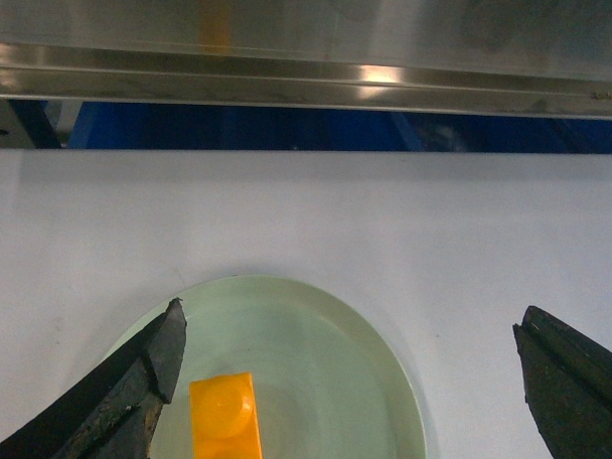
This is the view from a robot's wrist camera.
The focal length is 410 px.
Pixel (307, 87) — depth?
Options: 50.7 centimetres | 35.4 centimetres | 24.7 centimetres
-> 24.7 centimetres
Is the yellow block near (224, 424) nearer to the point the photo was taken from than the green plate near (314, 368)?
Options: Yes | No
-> Yes
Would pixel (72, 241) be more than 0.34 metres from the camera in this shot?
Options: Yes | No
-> No
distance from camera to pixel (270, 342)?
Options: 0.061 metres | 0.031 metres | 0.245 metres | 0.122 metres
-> 0.245 metres
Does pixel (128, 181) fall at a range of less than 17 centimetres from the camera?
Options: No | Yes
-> No
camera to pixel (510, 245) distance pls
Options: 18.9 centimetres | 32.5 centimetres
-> 32.5 centimetres
